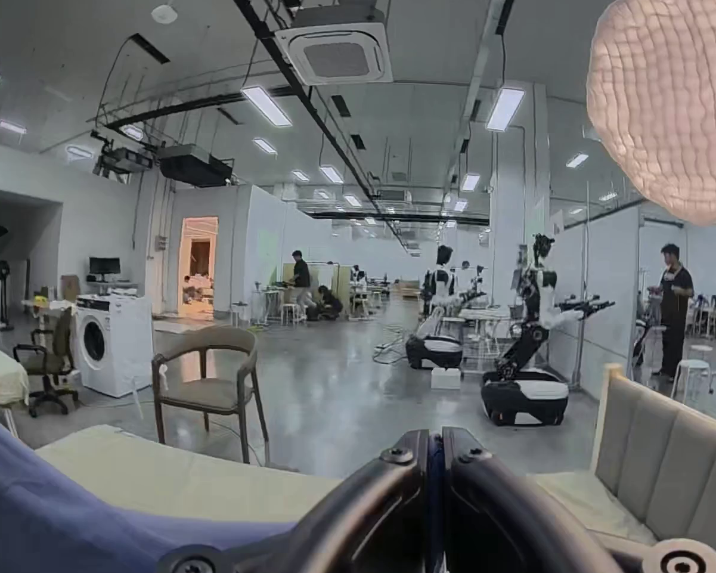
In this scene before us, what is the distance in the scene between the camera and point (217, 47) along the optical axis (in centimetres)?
514.6

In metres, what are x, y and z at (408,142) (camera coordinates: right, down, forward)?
(1.186, -3.782, 8.350)

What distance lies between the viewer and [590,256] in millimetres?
2776

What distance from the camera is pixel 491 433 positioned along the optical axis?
222.0 centimetres

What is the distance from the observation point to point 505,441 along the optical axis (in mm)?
2074

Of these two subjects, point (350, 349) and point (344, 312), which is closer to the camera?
point (350, 349)

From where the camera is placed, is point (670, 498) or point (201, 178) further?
point (201, 178)

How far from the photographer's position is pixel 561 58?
166.88 inches

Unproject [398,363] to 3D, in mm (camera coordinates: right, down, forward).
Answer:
(518, 1025, 4424)

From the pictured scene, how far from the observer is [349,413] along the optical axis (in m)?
2.760

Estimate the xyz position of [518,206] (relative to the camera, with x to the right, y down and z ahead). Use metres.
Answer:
(2.880, -1.493, 5.584)

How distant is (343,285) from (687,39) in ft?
23.885

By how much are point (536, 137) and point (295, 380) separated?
585.9 centimetres

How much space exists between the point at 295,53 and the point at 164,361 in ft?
9.693

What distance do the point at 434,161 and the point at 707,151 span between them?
27.251 ft

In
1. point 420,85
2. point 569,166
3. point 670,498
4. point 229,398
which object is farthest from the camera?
point 569,166

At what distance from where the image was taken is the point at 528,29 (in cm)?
384.3

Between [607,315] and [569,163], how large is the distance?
21.222 feet

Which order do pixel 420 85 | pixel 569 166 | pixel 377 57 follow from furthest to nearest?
pixel 569 166
pixel 420 85
pixel 377 57

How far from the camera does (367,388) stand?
11.270 feet

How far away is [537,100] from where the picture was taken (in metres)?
5.337

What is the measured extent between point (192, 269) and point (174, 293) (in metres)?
0.693

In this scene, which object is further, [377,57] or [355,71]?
[355,71]
